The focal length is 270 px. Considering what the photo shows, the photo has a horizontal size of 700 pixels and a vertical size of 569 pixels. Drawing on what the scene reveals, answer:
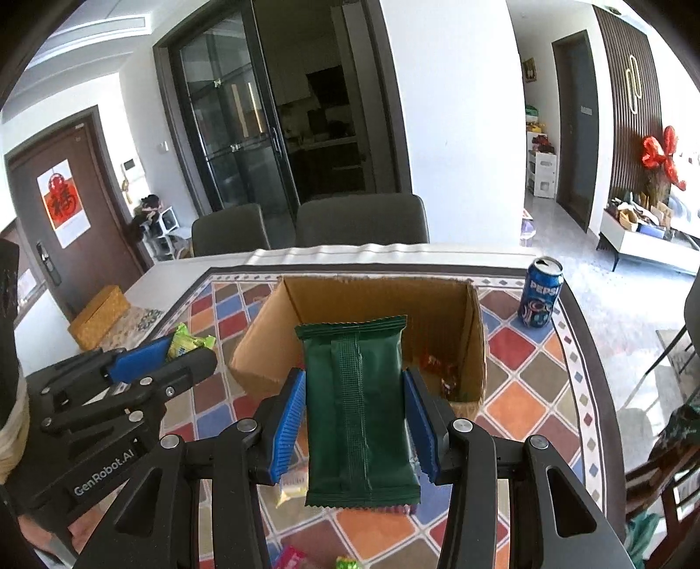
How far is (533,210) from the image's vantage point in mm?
2343

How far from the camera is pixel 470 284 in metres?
0.262

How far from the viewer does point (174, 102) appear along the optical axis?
1182 mm

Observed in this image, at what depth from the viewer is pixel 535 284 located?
0.333 meters

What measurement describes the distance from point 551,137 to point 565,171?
0.503m

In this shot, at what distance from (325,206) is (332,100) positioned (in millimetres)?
3079

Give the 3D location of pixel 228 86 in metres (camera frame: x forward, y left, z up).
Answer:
(1.147, 0.783, 1.341)

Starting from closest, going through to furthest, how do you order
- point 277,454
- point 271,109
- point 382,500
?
1. point 277,454
2. point 382,500
3. point 271,109

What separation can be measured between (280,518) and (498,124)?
1.467 m

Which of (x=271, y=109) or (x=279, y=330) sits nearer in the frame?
(x=279, y=330)

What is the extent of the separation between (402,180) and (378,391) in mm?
1313

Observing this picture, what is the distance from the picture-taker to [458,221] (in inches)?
50.99

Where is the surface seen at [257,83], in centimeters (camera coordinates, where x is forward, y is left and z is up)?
(109.9, 55.8, 125.6)

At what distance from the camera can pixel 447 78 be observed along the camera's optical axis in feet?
2.739

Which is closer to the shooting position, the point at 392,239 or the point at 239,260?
the point at 392,239

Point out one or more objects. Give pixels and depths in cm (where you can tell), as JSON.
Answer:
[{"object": "woven box", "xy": [99, 317]}, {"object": "dark green snack bag", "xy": [357, 407], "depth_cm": 10.9}, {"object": "blue Pepsi can", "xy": [539, 292], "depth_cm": 33.2}]

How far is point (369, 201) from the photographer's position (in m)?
0.677

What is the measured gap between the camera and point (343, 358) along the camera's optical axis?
11.7cm
